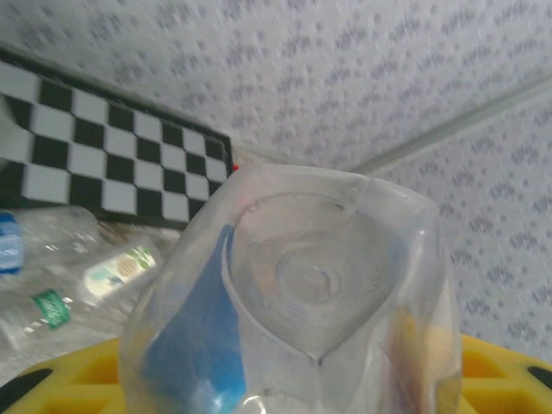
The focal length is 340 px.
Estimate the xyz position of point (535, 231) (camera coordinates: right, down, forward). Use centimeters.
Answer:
(52.9, 5.0, 69.4)

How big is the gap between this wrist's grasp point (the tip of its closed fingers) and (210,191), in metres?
0.468

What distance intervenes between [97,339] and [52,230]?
0.139 metres

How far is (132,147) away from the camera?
1.529ft

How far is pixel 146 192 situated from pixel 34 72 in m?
0.191

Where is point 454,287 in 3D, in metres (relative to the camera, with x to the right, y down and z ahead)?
(0.406, 0.187, 0.784)

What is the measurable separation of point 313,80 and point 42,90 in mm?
409

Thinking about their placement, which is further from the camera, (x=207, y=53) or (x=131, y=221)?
(x=207, y=53)

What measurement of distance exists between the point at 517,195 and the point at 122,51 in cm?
80.0

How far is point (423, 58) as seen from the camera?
59.8 cm

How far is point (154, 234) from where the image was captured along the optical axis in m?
0.489

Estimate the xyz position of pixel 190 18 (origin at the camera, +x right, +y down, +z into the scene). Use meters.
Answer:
(-0.119, -0.250, 0.444)

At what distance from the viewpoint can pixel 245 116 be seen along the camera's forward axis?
669mm

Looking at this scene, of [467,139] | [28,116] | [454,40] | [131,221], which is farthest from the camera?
[467,139]

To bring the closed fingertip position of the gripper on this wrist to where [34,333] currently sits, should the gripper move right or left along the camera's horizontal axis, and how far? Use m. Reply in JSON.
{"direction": "left", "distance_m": 0.239}

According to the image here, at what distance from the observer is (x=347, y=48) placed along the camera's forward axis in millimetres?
546

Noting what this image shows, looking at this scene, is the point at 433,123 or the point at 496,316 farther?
the point at 433,123

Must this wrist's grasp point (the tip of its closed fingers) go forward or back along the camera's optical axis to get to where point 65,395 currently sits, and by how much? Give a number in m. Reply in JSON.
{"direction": "back", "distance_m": 0.036}

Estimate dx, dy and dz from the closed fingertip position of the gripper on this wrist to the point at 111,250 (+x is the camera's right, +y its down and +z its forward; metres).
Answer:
(-0.195, 0.014, 0.294)

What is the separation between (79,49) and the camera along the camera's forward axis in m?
0.457

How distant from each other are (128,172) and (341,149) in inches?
22.25

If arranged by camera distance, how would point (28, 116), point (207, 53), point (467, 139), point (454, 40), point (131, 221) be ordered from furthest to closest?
point (467, 139) → point (454, 40) → point (207, 53) → point (131, 221) → point (28, 116)

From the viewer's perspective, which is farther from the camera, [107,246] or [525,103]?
[525,103]

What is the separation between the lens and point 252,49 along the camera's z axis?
1.683 ft

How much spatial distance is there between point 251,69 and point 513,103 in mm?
597

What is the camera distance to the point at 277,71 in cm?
56.5

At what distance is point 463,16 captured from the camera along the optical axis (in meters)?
0.523
